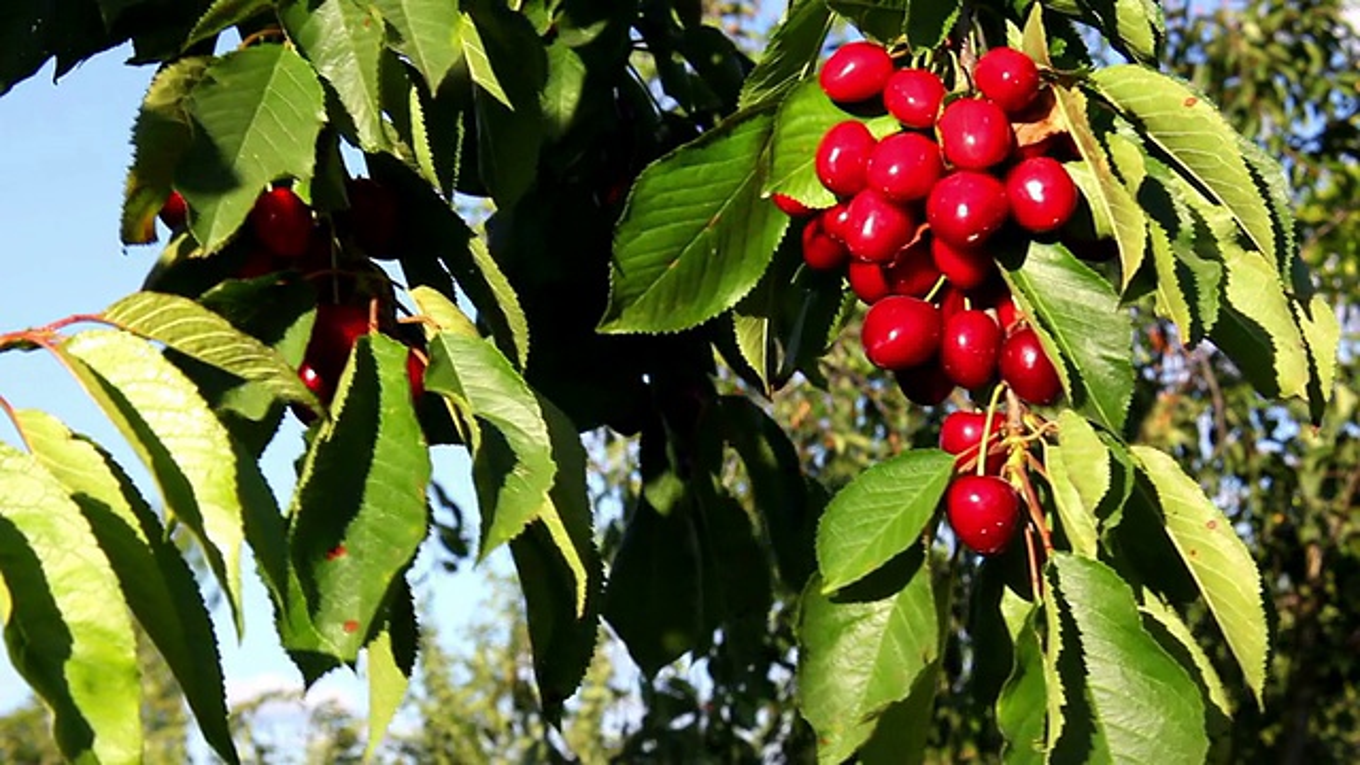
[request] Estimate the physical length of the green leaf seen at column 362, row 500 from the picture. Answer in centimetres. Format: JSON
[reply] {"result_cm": 8.5}
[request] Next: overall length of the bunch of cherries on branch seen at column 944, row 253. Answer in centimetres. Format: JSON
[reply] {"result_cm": 15.4}
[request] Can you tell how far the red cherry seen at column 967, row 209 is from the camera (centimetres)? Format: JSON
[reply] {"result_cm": 85.2}
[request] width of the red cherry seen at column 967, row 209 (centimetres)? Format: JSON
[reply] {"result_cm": 2.1}
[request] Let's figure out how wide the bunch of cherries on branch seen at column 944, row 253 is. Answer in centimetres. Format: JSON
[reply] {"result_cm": 7.9}
